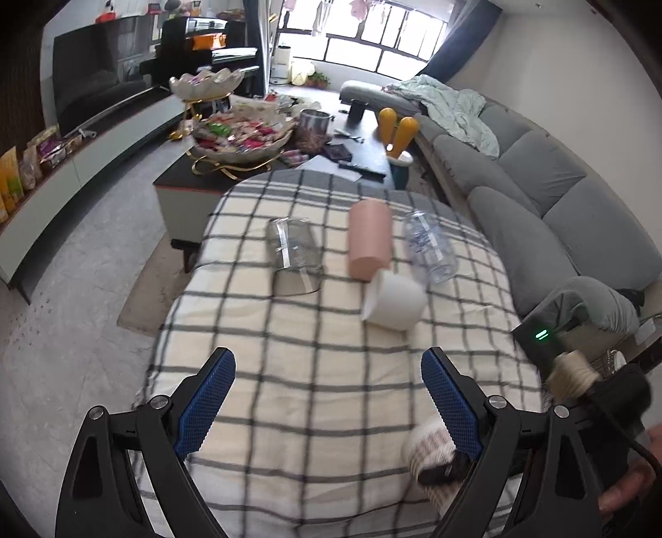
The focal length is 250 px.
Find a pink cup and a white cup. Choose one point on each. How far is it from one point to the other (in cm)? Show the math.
Pink cup: at (370, 244), depth: about 33.4 cm
White cup: at (394, 299), depth: about 28.4 cm
Offset across the image: about 7.3 cm
Depth offset = 33.4 - 28.4 = 5.0 cm
Total distance = sqrt(offset across the image^2 + depth offset^2) = sqrt(7.3^2 + 5.0^2) = 8.8 cm
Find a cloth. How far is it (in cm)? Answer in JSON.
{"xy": [289, 372], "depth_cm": 26.6}
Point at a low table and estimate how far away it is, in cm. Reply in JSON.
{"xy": [194, 186], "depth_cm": 56.7}
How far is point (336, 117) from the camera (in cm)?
113.6
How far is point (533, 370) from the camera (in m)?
0.326
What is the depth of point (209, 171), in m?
0.609
